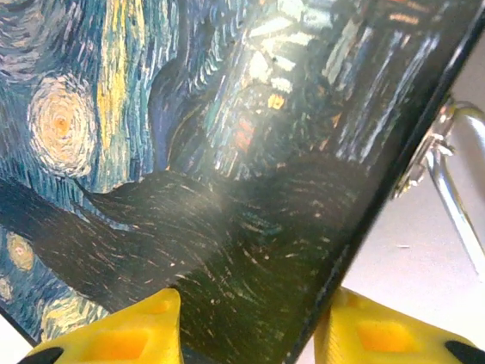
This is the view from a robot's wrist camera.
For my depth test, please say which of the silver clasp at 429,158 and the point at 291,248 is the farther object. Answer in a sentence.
In this photo, of the silver clasp at 429,158 and the point at 291,248, the more distant one is the silver clasp at 429,158.
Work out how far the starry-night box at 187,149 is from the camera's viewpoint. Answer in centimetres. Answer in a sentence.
From where the picture was taken, the starry-night box at 187,149 is about 8 centimetres away.
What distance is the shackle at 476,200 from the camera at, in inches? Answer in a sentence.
Seen from the camera, the shackle at 476,200 lies at a depth of 5 inches.
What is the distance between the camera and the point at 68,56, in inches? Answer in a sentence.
The range from the camera to the point at 68,56 is 4 inches.
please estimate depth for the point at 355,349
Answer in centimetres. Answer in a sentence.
The z-distance from the camera to the point at 355,349 is 6 centimetres.
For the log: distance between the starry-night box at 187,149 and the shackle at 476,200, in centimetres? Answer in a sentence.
distance from the starry-night box at 187,149 to the shackle at 476,200 is roughly 11 centimetres
